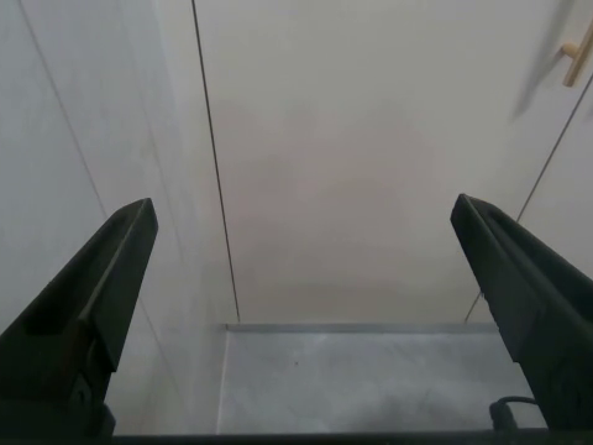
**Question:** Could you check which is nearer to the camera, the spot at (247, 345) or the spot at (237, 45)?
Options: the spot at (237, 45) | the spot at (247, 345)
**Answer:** the spot at (237, 45)

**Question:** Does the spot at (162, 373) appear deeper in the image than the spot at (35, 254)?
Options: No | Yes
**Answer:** Yes

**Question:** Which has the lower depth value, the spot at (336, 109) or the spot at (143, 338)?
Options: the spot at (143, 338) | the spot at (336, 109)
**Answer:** the spot at (143, 338)

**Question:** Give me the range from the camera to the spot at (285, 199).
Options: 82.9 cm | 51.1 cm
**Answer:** 51.1 cm

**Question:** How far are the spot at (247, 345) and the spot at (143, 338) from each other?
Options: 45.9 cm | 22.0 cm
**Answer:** 45.9 cm

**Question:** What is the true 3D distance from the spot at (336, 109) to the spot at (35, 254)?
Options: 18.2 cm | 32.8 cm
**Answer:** 32.8 cm

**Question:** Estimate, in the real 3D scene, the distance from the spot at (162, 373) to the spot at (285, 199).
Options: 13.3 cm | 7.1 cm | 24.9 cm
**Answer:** 24.9 cm

